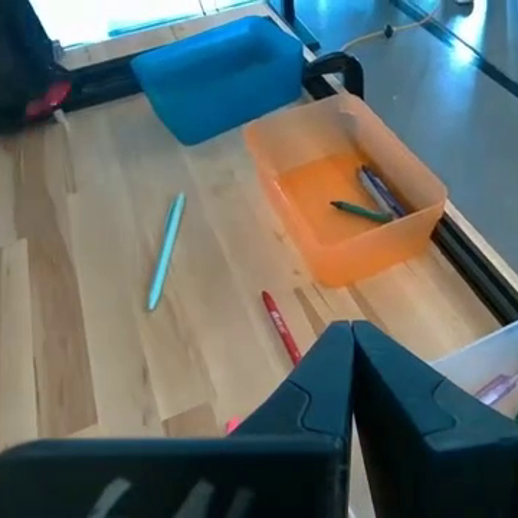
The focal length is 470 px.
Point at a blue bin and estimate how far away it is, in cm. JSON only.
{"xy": [226, 91], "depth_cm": 53.6}
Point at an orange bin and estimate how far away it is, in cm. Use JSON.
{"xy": [312, 141], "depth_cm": 51.0}
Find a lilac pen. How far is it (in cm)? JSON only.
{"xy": [498, 387], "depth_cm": 34.3}
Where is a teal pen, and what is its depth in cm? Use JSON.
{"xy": [176, 210], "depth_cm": 48.2}
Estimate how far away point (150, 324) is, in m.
0.401
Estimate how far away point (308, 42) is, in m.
2.512
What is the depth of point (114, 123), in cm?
60.1
